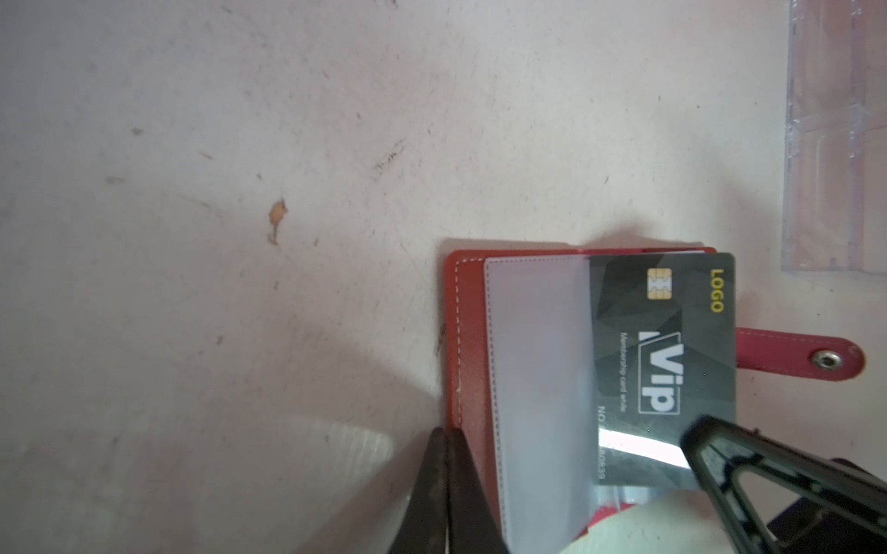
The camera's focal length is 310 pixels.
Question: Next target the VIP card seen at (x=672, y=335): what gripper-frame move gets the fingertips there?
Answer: Right 3.4 inches, up 0.6 inches, forward 1.3 inches.

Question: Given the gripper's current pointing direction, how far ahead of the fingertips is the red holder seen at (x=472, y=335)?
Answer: ~0.5 inches.

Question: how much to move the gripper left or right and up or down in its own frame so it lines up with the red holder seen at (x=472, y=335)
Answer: Right 0.3 inches, up 1.2 inches.

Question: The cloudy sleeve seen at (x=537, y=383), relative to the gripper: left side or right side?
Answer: Right.

